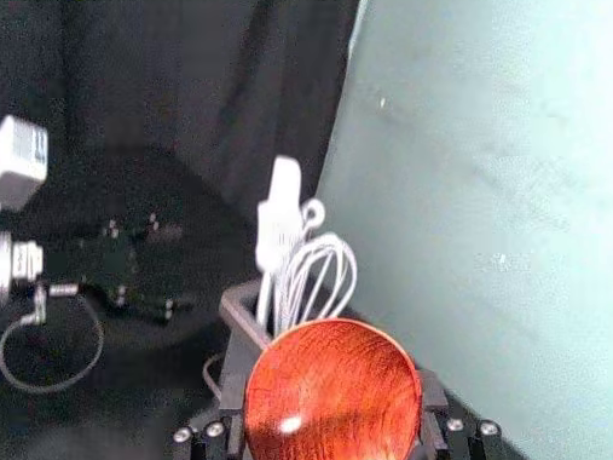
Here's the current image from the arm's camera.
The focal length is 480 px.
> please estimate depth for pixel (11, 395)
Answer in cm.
About 41.0 centimeters.
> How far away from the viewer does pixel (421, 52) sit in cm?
About 80.5 centimeters.
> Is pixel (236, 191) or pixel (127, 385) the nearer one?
Pixel (127, 385).
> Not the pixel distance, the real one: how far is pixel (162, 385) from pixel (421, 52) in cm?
About 66.0 centimeters.
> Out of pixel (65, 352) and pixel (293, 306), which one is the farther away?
Pixel (65, 352).
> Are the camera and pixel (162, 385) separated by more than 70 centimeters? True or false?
False.
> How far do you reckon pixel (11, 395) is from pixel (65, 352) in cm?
About 6.0 centimeters.
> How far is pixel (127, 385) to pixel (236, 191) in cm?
About 60.4 centimeters.
